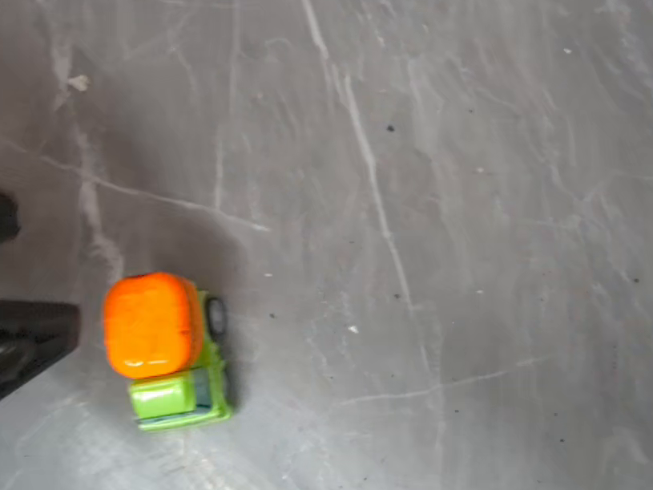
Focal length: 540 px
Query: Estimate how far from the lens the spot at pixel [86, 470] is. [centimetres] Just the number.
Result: 20.3
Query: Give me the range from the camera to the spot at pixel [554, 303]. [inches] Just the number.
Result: 7.1
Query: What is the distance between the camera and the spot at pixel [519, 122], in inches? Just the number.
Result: 7.5
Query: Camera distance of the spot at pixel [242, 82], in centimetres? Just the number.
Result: 21.1
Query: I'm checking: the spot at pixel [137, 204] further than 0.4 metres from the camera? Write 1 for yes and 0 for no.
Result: 0
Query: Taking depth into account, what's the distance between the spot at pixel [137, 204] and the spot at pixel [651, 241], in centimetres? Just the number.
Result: 18.7
